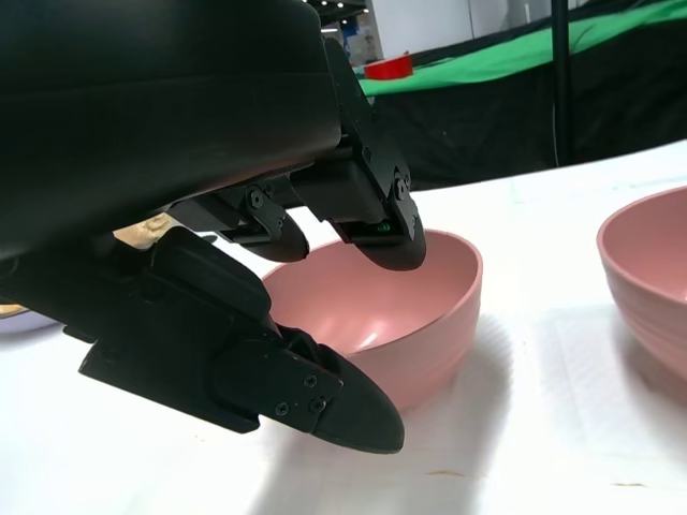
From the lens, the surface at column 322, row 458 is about 19 cm away.
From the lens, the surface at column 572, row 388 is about 19 cm away.
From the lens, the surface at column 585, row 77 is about 70 cm away.
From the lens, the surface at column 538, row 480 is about 15 cm away.
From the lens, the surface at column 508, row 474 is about 16 cm away.
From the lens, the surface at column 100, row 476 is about 21 cm away.
